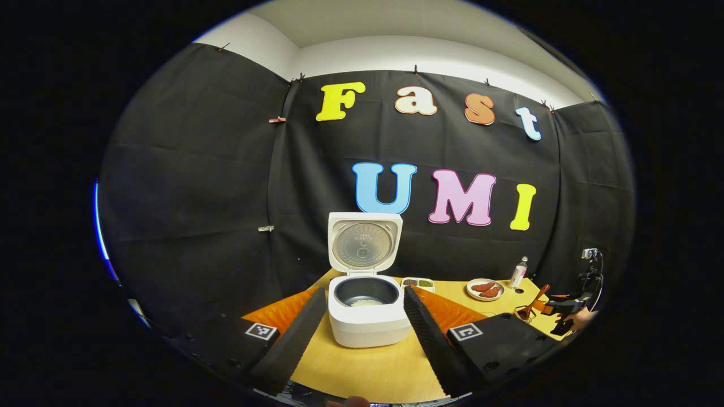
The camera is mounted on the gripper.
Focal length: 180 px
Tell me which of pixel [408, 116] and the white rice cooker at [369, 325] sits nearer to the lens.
The white rice cooker at [369, 325]
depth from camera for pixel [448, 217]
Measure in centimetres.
84.7 centimeters
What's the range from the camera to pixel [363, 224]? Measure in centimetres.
56.4 centimeters
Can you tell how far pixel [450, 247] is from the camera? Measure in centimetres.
84.3 centimeters
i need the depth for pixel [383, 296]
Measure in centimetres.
55.8 centimeters
